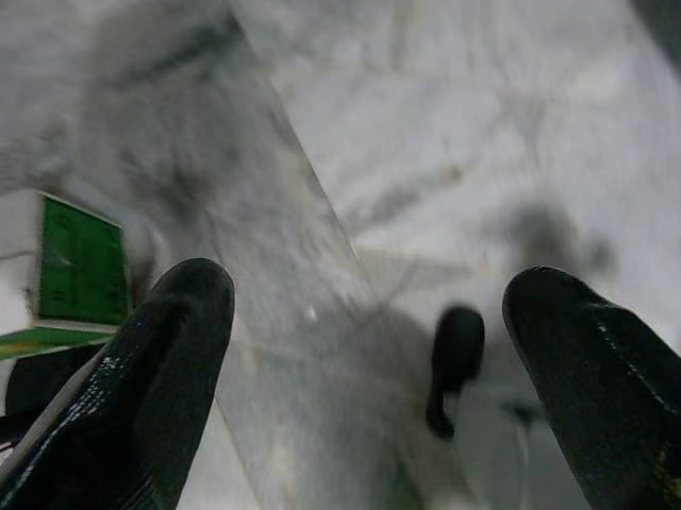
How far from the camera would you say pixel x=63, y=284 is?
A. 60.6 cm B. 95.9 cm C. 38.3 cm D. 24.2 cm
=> A. 60.6 cm
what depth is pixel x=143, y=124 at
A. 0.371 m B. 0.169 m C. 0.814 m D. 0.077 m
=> C. 0.814 m
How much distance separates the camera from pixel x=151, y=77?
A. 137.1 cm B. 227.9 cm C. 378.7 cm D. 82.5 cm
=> D. 82.5 cm
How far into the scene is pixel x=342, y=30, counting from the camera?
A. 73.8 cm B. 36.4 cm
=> A. 73.8 cm
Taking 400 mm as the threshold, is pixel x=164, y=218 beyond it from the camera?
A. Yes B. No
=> A. Yes
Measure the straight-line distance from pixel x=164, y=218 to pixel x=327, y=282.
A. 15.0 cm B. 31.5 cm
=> B. 31.5 cm
